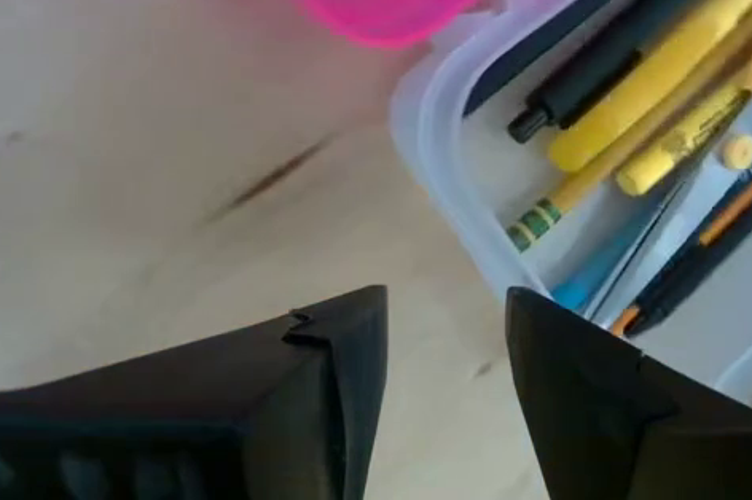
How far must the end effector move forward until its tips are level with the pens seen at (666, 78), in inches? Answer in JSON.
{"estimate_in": 1.9}
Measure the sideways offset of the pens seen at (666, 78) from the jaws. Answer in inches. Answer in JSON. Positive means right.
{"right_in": 2.6}
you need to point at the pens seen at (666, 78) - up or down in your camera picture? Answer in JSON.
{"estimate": "up"}
